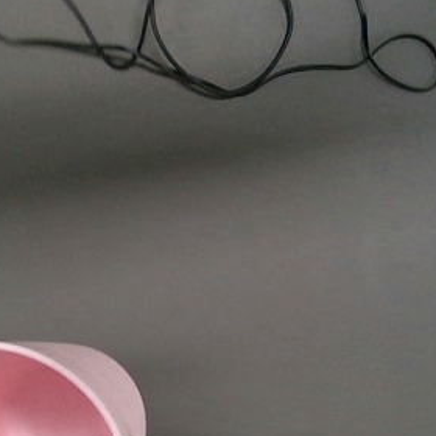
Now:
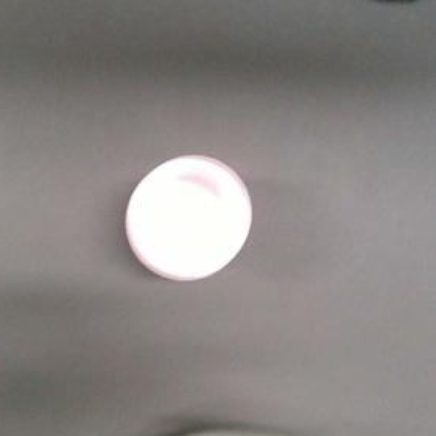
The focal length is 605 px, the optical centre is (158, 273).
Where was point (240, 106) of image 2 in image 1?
[133, 200]
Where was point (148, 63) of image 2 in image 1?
[53, 181]
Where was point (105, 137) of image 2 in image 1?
[31, 246]
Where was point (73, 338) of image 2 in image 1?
hidden
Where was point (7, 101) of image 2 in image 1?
out of view
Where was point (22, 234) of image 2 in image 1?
out of view
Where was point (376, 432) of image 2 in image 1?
out of view
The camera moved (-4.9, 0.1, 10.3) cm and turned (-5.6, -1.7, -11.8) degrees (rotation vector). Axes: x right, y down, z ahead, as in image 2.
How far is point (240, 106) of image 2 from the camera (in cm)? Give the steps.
In image 1: (133, 200)
Lens distortion: small
With the camera's turn undone = (133, 200) rotated by (5.6, 1.7, 11.8) degrees = (172, 138)
Parallax in x = 172 - 240 = -68 px
Pixels from centre = 172 - 158 = 14 px
Depth = (focal length * move right - pixels from centre * move ahead) / parallax = (605 * (-4.9) - 14 * 10.3) / (-68) = (-2964.5 - 144.2) / (-68) = -3108.7 / (-68) = 45.7 cm
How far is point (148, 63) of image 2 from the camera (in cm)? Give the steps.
In image 1: (53, 181)
Lens distortion: small
With the camera's turn undone = (53, 181) rotated by (5.6, 1.7, 11.8) degrees = (97, 102)
Parallax in x = 97 - 148 = -51 px
Pixels from centre = 97 - 158 = -61 px
Depth = (focal length * move right - pixels from centre * move ahead) / parallax = (605 * (-4.9) - (-61) * 10.3) / (-51) = (-2964.5 - (-628.3)) / (-51) = -2336.2 / (-51) = 45.8 cm
